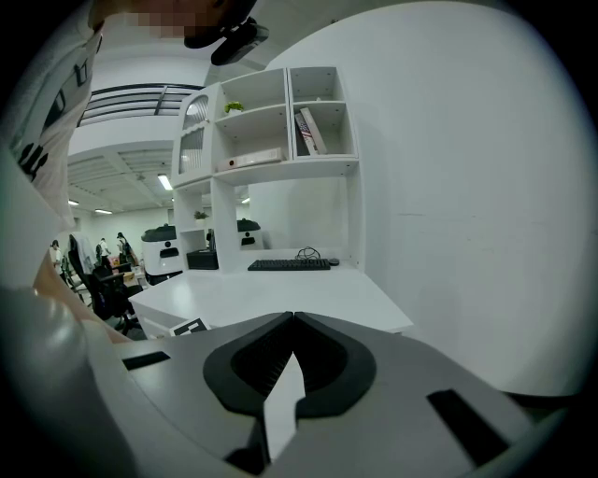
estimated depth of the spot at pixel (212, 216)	610 millimeters.
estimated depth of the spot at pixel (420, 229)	551 millimeters.
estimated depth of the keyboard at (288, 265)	706 millimeters.
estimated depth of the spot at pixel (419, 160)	489 millimeters.
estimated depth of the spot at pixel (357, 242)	640 millimeters.
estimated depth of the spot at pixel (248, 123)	591 millimeters.
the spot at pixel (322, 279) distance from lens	560 millimeters.
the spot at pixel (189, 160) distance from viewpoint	567 millimeters.
